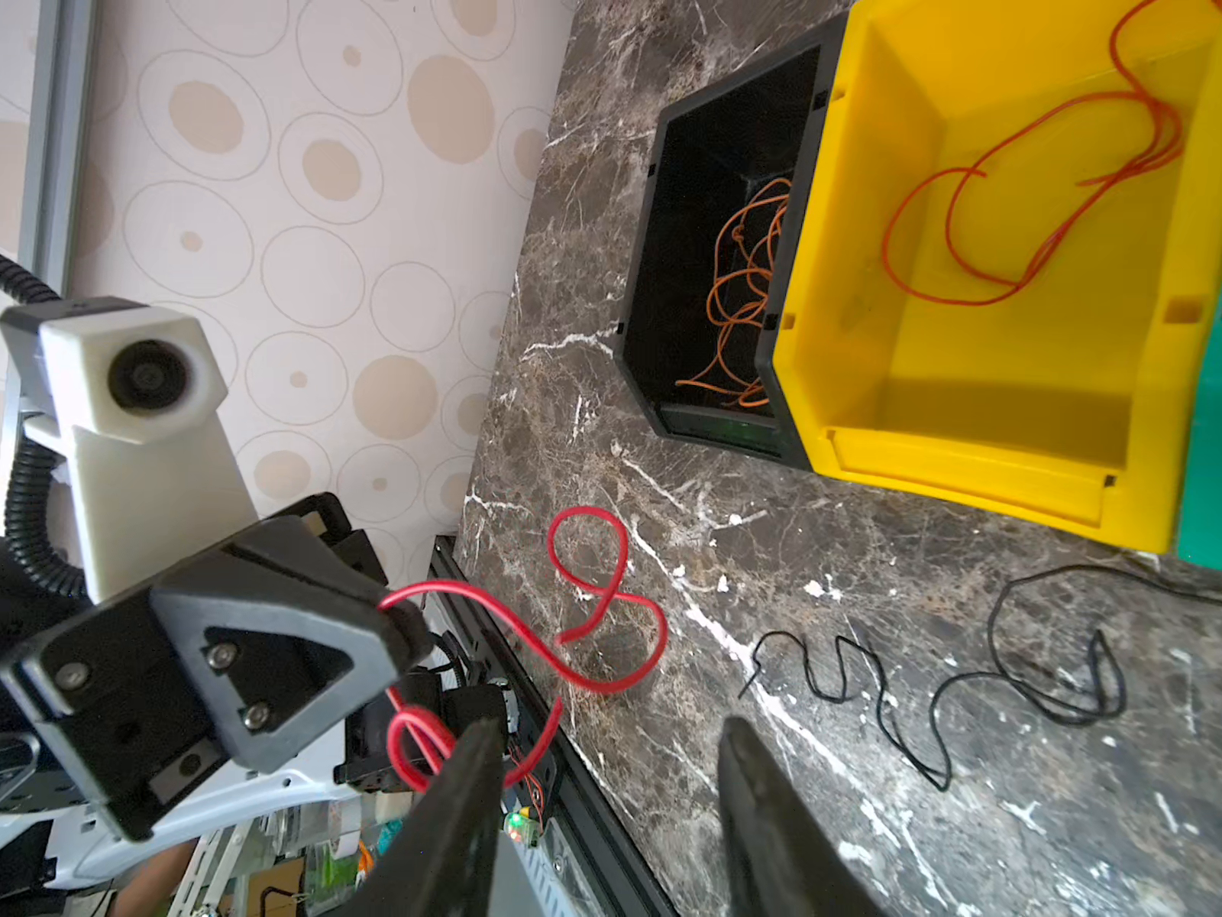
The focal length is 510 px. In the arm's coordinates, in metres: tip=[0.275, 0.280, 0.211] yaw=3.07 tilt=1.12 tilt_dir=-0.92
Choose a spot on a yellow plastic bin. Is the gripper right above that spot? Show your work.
Yellow plastic bin: at (1019, 406)
Where the gripper would land: (988, 669)
Offset right in the picture ≈ 0.028 m
Offset up in the picture ≈ 0.096 m
Picture right, in the arm's axes = (cos(yaw), sin(yaw)) = (cos(3.07), sin(3.07)) = (-0.997, 0.072)
Picture up, in the arm's axes = (-sin(yaw), cos(yaw)) = (-0.072, -0.997)
Move = offset right * picture right + offset up * picture up = 0.028 * (-0.997, 0.072) + 0.096 * (-0.072, -0.997) = (-0.035, -0.094) m
Target = tip + move = (0.275, 0.280) + (-0.035, -0.094) = (0.240, 0.186) m
Distance to move = sqrt((-0.035)^2 + (-0.094)^2) = 0.100 m
Lined up (within 0.02 m)? 0.100 >= 0.02, so no
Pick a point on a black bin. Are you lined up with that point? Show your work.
Black bin: at (739, 135)
Where the gripper would land: (988, 669)
Offset right in the picture ≈ -0.063 m
Offset up in the picture ≈ 0.271 m
Picture right, in the arm's axes = (cos(yaw), sin(yaw)) = (cos(3.07), sin(3.07)) = (-0.997, 0.072)
Picture up, in the arm's axes = (-sin(yaw), cos(yaw)) = (-0.072, -0.997)
Move = offset right * picture right + offset up * picture up = -0.063 * (-0.997, 0.072) + 0.271 * (-0.072, -0.997) = (0.043, -0.275) m
Target = tip + move = (0.275, 0.280) + (0.043, -0.275) = (0.318, 0.005) m
Distance to move = sqrt(0.043^2 + (-0.275)^2) = 0.278 m
Lined up (within 0.02 m)? 0.278 >= 0.02, so no
